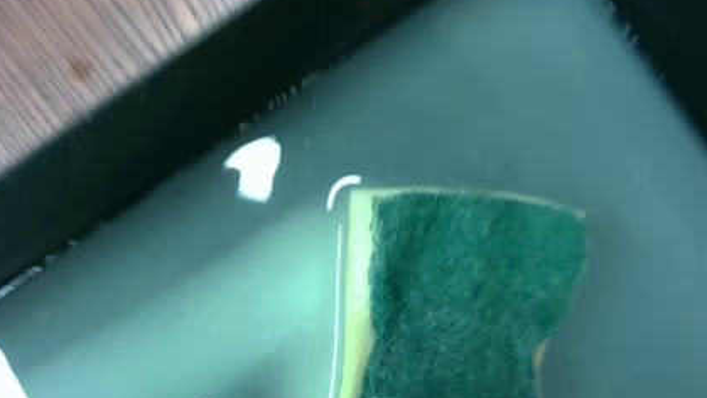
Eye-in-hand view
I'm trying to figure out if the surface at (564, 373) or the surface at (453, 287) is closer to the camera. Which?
the surface at (453, 287)
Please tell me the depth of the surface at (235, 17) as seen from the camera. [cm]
11.3 centimetres
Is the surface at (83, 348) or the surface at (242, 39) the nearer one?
the surface at (242, 39)
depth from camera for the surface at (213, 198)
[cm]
14.8 centimetres
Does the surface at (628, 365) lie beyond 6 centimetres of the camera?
yep
